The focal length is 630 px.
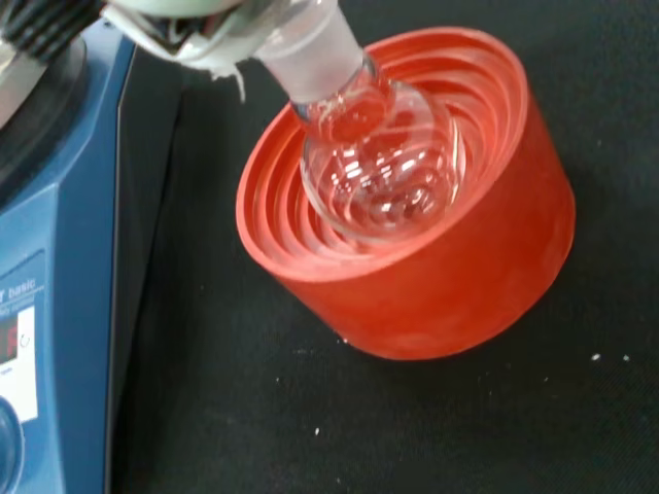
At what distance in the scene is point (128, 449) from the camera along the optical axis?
0.229 metres

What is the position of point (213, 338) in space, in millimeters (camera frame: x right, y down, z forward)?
(-45, 35, 241)

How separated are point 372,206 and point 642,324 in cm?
7.7

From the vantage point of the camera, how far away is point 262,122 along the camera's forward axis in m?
0.311

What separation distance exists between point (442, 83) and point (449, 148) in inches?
1.20

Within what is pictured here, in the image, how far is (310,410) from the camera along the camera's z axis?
0.654 ft

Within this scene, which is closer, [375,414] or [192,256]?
[375,414]

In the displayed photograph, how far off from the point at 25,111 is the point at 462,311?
201 mm

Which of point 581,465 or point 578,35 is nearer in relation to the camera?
point 581,465

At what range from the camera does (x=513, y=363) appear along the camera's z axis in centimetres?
17.4

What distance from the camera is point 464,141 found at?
0.179 metres

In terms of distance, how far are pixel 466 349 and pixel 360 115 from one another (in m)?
0.074

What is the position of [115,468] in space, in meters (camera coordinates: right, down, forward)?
(-0.077, 0.079, 0.227)

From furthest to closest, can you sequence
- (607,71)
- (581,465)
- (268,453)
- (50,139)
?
1. (50,139)
2. (607,71)
3. (268,453)
4. (581,465)

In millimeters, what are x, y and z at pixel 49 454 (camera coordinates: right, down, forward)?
(-89, 65, 200)

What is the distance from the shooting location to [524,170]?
0.160 metres

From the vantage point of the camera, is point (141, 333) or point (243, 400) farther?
point (141, 333)

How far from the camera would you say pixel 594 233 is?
0.610ft

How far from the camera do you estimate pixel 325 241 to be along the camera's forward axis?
0.627 ft

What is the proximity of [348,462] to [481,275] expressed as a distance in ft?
0.220

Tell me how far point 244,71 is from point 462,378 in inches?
9.22

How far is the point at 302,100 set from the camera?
16.5 cm

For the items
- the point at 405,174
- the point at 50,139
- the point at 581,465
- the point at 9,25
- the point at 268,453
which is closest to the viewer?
the point at 581,465
